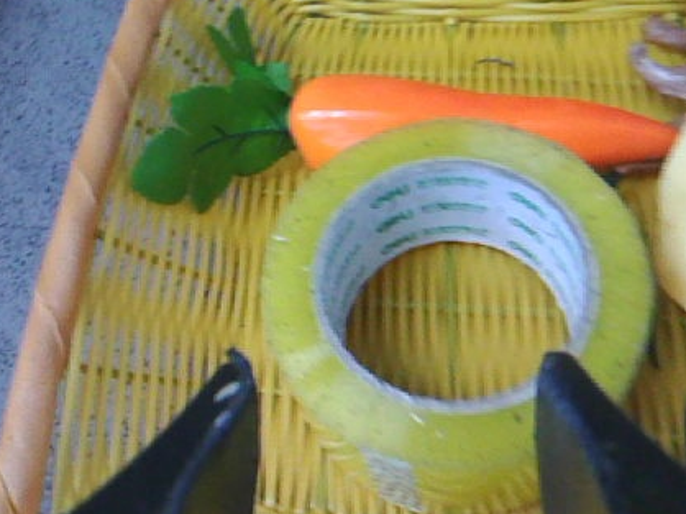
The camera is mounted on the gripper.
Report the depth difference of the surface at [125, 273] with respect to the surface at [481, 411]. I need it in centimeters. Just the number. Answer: 5.1
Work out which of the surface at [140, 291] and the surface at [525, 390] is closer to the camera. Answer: surface at [525, 390]
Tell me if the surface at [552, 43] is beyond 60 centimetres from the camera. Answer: no
